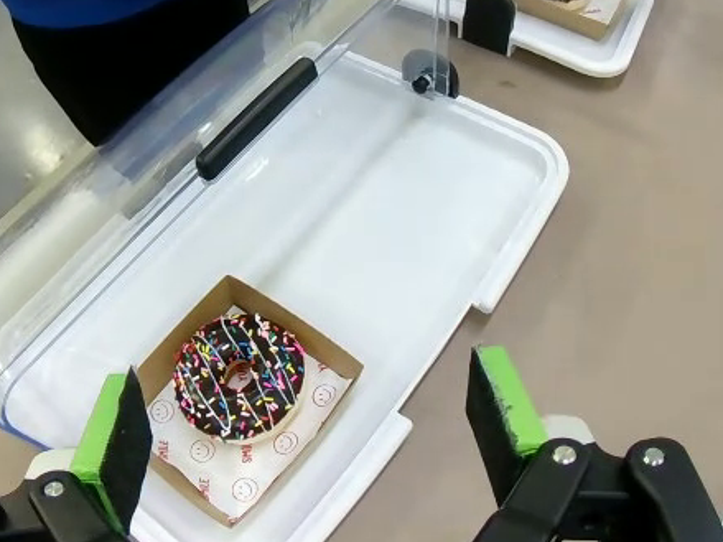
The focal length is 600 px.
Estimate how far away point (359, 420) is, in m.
0.396
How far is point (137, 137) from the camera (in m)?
0.343
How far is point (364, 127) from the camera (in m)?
0.559
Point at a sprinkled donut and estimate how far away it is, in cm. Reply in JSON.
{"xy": [231, 406], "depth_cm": 38.1}
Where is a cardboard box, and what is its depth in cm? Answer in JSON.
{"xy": [231, 290], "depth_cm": 44.6}
